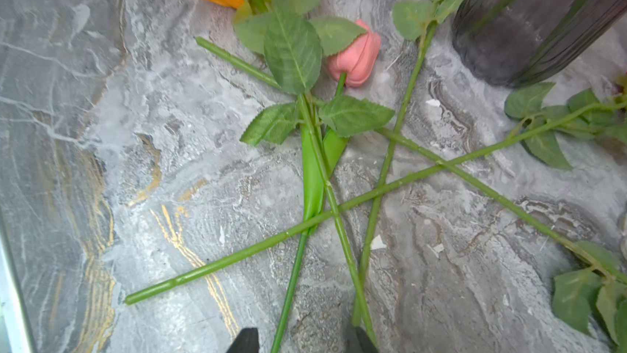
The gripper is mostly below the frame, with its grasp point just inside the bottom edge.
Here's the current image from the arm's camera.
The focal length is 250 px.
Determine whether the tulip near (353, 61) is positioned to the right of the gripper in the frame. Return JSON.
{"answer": true}

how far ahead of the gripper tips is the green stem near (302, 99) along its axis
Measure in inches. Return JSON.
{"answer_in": 5}

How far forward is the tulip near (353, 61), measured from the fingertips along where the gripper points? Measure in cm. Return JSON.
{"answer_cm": 15}

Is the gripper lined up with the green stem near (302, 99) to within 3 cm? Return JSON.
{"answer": false}

